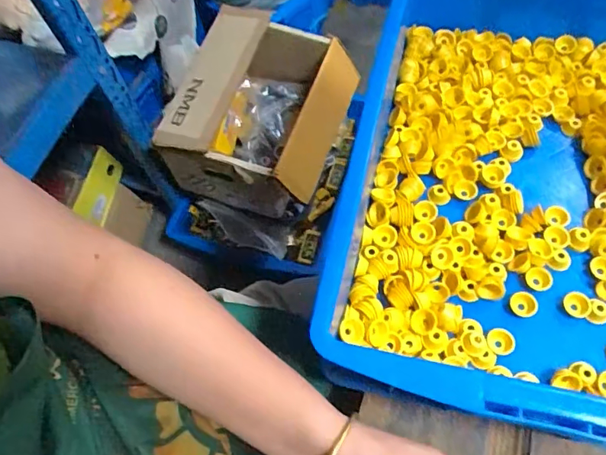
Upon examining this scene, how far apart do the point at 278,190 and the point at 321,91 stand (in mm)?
198

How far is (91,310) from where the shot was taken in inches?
12.89

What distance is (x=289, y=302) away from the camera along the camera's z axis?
53.1 centimetres

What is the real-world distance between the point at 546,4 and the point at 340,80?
1.267 feet

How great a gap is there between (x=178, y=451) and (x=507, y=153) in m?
0.441

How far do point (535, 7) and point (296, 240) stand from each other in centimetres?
62.9

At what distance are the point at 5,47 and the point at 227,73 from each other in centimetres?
38.8

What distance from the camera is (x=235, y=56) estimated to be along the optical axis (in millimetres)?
946

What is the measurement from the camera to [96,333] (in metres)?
0.336

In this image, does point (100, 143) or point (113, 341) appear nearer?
point (113, 341)

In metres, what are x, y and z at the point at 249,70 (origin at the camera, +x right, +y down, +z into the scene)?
(-0.107, -0.319, 1.003)

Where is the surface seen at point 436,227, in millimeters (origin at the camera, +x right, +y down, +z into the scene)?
(137, 0, 494)

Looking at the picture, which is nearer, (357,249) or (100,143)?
(357,249)

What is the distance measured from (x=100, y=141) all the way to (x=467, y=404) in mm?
853

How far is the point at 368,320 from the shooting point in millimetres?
444

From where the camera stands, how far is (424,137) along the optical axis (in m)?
0.543

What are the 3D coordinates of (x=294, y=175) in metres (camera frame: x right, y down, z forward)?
(-0.013, -0.089, 0.852)

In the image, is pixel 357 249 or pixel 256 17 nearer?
pixel 357 249

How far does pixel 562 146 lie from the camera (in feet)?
1.753

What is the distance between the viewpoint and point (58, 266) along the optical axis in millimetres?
307

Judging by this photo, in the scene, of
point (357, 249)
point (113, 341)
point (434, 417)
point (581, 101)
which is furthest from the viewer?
point (581, 101)

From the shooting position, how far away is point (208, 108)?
900 mm

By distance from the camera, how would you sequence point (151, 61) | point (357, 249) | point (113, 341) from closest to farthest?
point (113, 341) < point (357, 249) < point (151, 61)
